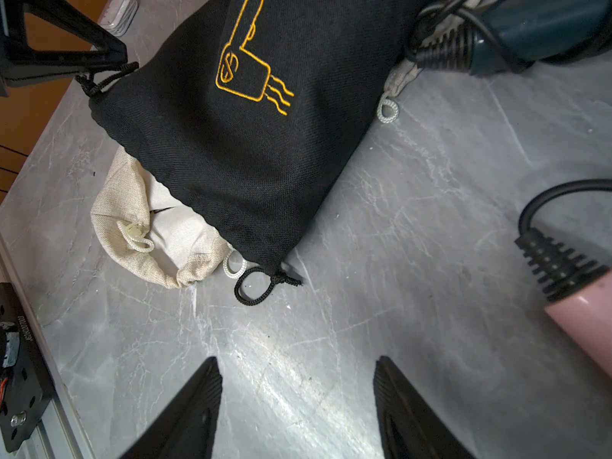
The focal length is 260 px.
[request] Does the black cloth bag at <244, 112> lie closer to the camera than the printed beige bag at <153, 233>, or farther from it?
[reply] closer
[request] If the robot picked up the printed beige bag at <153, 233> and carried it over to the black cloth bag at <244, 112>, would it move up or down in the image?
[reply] up
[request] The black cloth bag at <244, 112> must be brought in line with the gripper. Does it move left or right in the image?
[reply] right
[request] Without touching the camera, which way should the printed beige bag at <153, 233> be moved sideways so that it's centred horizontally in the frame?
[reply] right
